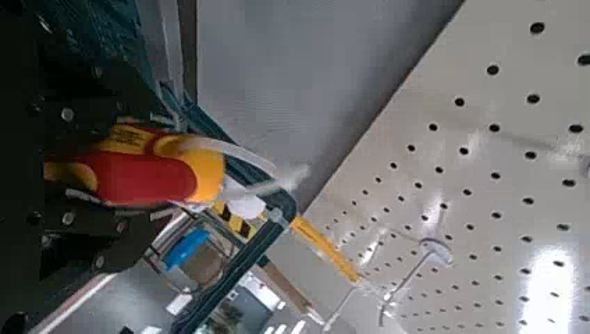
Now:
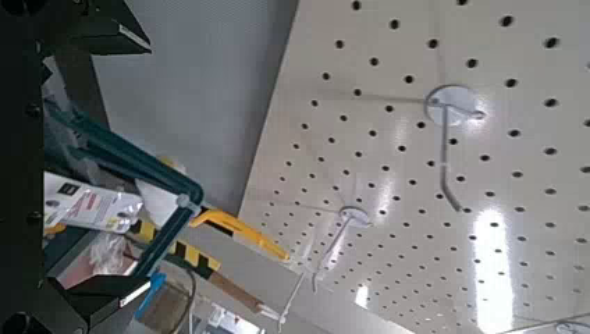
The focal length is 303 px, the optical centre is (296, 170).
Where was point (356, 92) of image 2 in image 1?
[493, 128]
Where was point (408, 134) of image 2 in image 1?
[545, 188]
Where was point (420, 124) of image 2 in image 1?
[568, 182]
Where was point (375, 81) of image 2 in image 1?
[524, 121]
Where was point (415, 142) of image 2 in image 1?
[551, 199]
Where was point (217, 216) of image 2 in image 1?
[295, 222]
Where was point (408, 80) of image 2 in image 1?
[573, 129]
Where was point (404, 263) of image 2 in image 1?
[478, 313]
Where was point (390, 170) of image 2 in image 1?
[502, 219]
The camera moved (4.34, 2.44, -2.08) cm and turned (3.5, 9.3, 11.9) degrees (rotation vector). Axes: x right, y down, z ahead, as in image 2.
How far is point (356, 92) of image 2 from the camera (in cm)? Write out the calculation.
Same point in image 1: (493, 128)
Lens distortion: small
With the camera's turn undone = (493, 128) rotated by (-3.5, -9.3, -11.9) degrees = (419, 118)
Disparity in x = 419 - 356 = 63 px
Pixels from centre = 419 - 296 = 123 px
Depth = (focal length * move right - pixels from centre * move ahead) / disparity = (303 * 4.34 - 123 * (-2.08)) / 63 = (1315.02 - (-255.84)) / 63 = 1570.86 / 63 = 24.9 cm
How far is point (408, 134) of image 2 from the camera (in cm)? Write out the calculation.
Same point in image 1: (545, 188)
Lens distortion: small
With the camera's turn undone = (545, 188) rotated by (-3.5, -9.3, -11.9) degrees = (472, 162)
Disparity in x = 472 - 408 = 64 px
Pixels from centre = 472 - 296 = 176 px
Depth = (focal length * move right - pixels from centre * move ahead) / disparity = (303 * 4.34 - 176 * (-2.08)) / 64 = (1315.02 - (-366.08)) / 64 = 1681.1 / 64 = 26.3 cm
